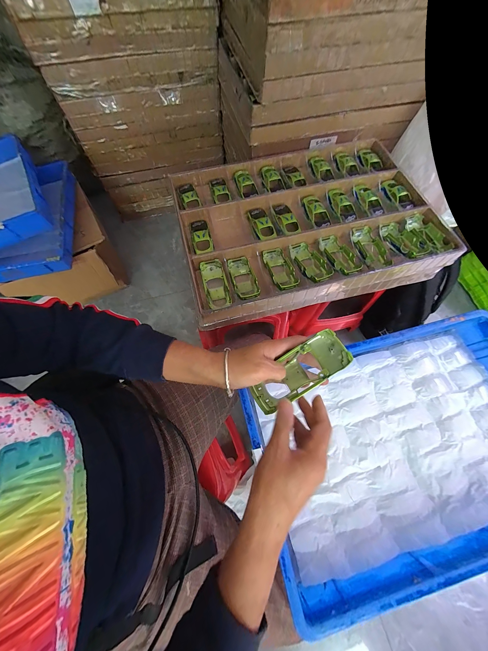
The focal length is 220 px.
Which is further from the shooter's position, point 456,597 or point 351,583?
point 456,597

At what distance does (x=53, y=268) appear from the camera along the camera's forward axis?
79.4 cm

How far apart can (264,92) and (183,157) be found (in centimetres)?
65.1

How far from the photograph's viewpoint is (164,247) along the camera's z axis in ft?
4.020

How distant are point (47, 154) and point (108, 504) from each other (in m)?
1.564

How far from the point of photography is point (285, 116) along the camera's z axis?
696 mm

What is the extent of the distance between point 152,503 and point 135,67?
52.97 inches

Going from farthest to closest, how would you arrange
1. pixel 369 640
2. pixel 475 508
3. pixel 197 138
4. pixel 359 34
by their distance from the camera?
1. pixel 197 138
2. pixel 369 640
3. pixel 359 34
4. pixel 475 508

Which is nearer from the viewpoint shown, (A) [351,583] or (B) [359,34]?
(A) [351,583]

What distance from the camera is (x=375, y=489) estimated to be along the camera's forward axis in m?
0.396

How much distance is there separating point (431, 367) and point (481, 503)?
236 millimetres

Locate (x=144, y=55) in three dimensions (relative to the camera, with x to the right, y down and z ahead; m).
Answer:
(-0.362, -0.980, 0.807)

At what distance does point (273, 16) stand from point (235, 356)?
785 mm

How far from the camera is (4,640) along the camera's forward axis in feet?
0.427

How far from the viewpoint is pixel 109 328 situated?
28.9 centimetres

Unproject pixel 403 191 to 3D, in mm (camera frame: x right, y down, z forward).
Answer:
(451, -380, 629)

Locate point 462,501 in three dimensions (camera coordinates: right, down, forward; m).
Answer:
(0.378, 0.305, 0.384)

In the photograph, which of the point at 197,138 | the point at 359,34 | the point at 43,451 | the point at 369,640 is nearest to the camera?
the point at 43,451

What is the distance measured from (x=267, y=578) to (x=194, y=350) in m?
0.227

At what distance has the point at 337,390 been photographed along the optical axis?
0.461 metres

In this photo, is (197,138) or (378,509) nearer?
(378,509)

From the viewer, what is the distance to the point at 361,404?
0.447 meters

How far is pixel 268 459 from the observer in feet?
0.750
